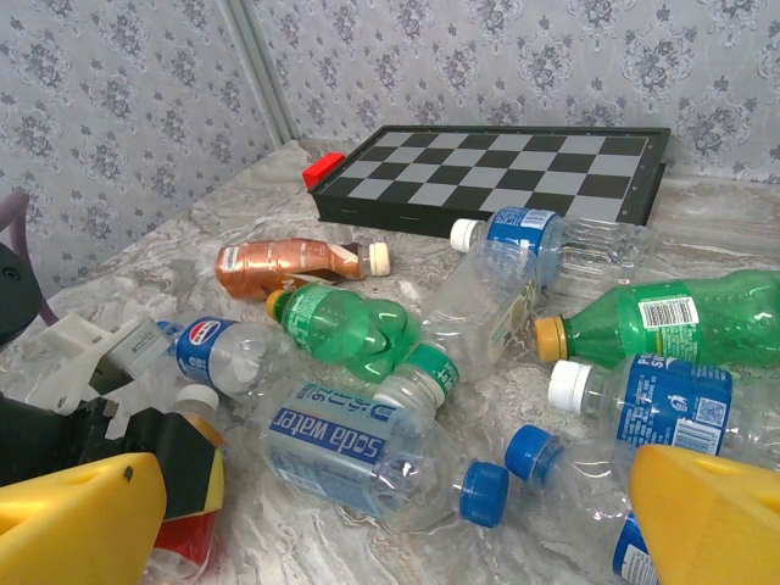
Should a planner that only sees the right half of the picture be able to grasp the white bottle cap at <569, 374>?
yes
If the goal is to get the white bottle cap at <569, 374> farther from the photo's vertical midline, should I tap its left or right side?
left
